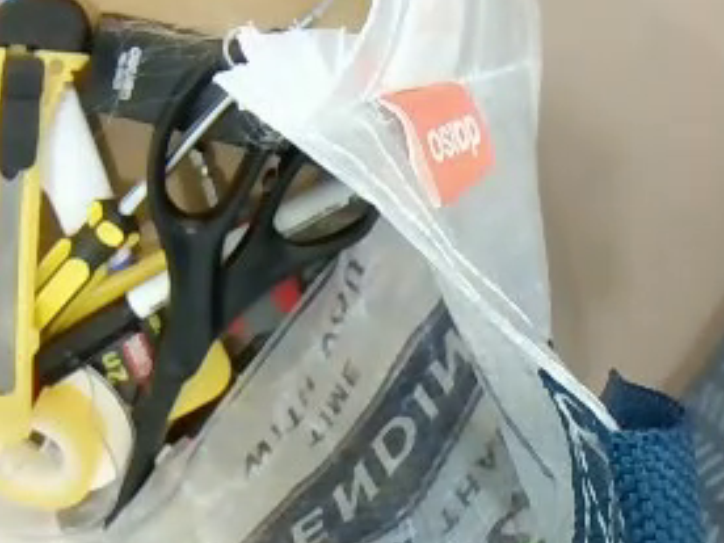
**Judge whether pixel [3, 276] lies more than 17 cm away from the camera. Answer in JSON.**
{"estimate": true}

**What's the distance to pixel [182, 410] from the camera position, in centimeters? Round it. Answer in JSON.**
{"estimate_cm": 32}

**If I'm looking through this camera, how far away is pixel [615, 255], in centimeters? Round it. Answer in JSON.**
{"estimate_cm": 36}

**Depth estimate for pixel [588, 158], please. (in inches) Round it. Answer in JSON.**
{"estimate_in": 14}

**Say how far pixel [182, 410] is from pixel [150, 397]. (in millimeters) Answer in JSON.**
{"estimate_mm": 13}

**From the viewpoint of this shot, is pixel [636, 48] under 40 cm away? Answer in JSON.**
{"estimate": true}

